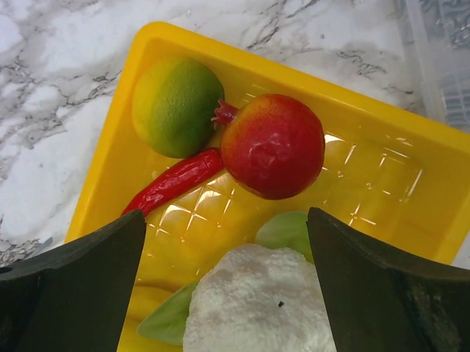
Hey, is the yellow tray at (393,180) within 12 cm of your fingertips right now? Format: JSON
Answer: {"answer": false}
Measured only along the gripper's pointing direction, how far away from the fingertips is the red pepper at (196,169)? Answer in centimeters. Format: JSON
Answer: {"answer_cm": 7.2}
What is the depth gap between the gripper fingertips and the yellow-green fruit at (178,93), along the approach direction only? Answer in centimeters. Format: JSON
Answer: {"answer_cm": 8.5}
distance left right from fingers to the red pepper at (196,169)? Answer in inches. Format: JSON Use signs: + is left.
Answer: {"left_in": 1.0}
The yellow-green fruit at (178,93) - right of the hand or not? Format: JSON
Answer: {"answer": false}
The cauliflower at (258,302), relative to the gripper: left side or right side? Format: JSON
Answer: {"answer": "right"}
